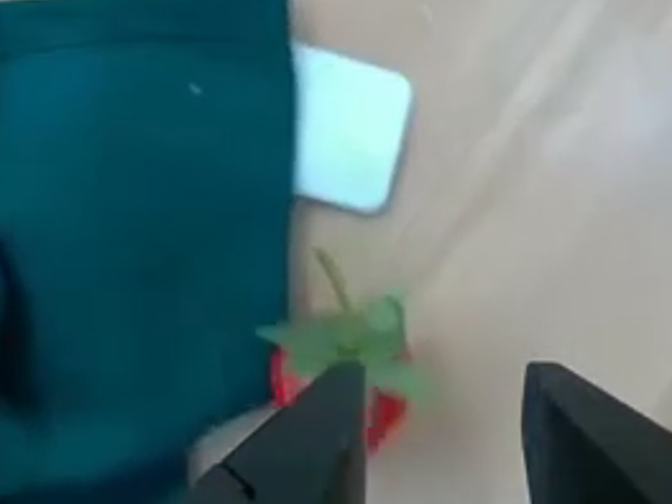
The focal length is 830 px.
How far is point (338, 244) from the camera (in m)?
0.206
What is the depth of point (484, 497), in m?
0.207
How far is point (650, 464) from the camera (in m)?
0.076
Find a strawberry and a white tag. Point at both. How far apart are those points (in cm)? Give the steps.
Strawberry: at (358, 333), depth ≈ 19.0 cm
White tag: at (353, 90), depth ≈ 20.5 cm
Difference across the image ≈ 5.9 cm
Depth difference = 20.5 - 19.0 = 1.5 cm
Straight-line distance = √(difference across the image² + depth difference²) = √(5.9² + 1.5²) = 6.1 cm
